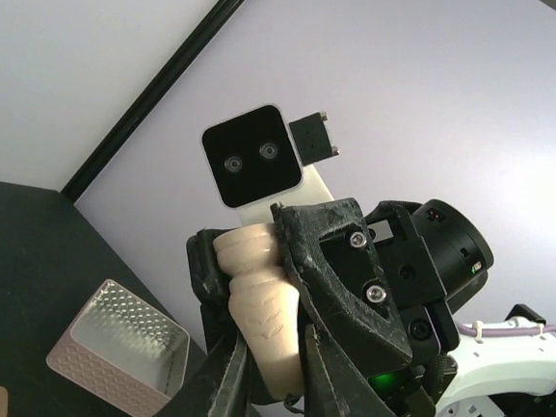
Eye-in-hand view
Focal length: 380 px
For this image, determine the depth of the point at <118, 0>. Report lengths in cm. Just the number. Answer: 65.4
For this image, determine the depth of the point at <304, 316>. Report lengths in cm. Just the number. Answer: 9.4
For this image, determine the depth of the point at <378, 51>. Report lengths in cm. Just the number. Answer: 77.8
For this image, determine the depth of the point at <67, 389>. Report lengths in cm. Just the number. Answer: 44.8
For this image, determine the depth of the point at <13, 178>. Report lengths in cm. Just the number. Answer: 75.7
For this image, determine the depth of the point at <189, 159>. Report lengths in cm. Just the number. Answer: 84.1
